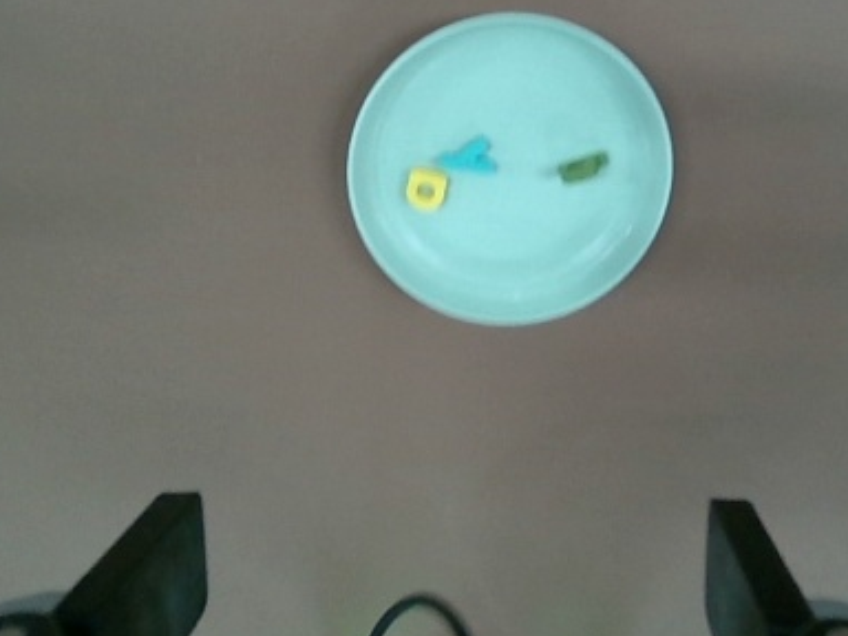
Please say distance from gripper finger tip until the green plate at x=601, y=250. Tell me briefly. The distance separating the green plate at x=601, y=250 from the fingertips is 402 millimetres.
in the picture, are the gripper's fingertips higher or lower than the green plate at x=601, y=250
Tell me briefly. In the picture, the gripper's fingertips appear lower than the green plate at x=601, y=250.
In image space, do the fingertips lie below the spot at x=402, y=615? No.
